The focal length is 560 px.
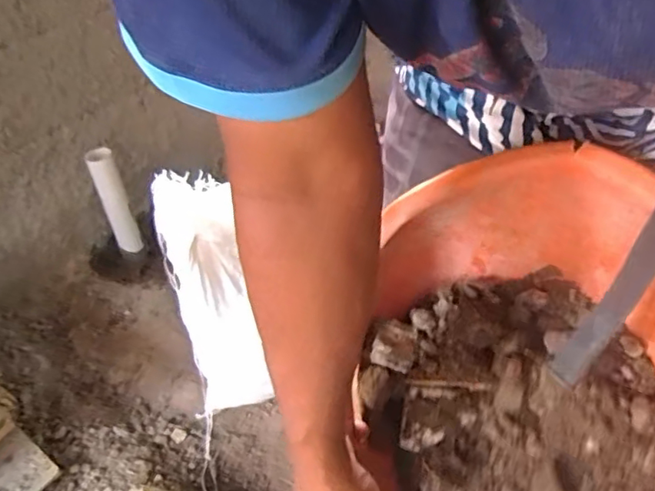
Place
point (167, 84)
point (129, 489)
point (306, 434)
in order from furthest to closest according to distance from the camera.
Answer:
point (129, 489), point (306, 434), point (167, 84)

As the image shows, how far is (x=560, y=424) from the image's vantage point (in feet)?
1.714

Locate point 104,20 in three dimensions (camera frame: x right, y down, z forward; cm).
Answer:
(-48.2, -48.4, 120.4)

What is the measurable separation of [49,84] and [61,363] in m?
0.585

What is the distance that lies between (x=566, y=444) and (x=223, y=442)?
0.686 m

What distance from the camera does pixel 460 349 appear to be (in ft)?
1.788

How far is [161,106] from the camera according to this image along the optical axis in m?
1.379

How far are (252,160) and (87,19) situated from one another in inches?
42.30

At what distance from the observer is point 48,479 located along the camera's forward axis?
0.923 metres

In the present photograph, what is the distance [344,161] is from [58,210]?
1158 millimetres

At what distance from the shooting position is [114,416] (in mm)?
1074

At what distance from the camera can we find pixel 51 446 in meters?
1.010

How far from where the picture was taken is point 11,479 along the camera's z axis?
903 mm

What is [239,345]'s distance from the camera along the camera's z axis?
103.9 cm

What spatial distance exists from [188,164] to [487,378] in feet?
3.808

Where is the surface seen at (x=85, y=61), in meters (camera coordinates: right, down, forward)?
(-0.525, -0.397, 1.211)

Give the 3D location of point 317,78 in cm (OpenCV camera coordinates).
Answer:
(-0.5, -7.4, 25.2)

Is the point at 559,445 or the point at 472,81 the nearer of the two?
the point at 472,81

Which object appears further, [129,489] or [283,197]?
[129,489]

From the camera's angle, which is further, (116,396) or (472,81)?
(116,396)

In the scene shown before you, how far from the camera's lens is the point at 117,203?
1301mm

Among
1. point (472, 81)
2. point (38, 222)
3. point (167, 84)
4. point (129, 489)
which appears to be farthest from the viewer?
point (38, 222)

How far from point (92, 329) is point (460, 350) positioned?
3.281 ft
